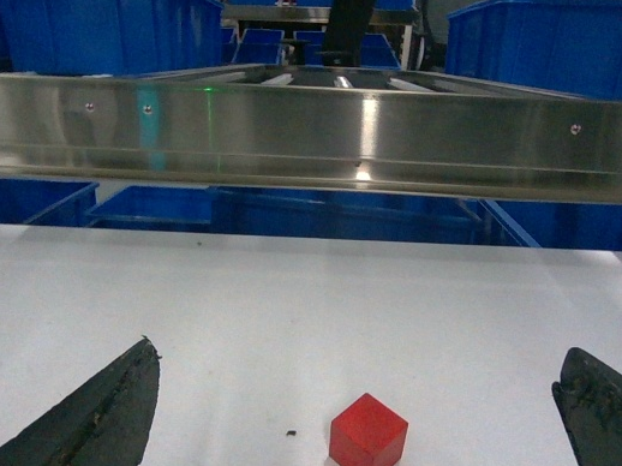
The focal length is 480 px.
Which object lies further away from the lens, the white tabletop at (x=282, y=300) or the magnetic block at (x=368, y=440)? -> The white tabletop is further.
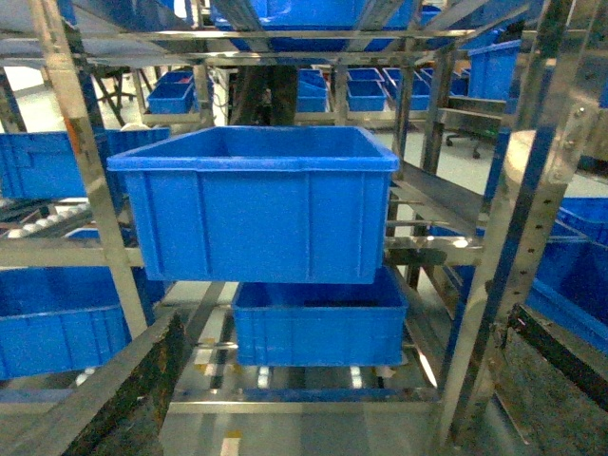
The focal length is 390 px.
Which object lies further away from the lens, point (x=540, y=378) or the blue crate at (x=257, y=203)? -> The blue crate at (x=257, y=203) is further.
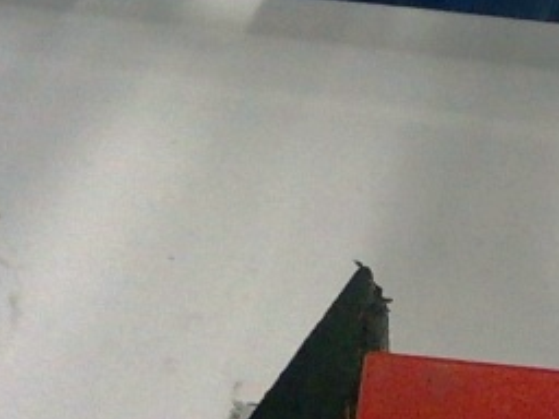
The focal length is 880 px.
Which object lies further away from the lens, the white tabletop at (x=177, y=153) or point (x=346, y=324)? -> The white tabletop at (x=177, y=153) is further.
